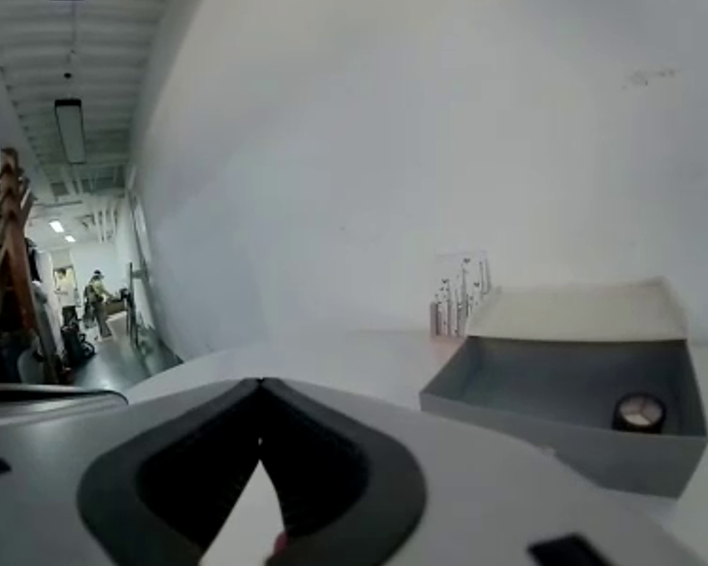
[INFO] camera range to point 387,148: 510 mm
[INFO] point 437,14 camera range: 360 mm
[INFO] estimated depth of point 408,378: 421 mm
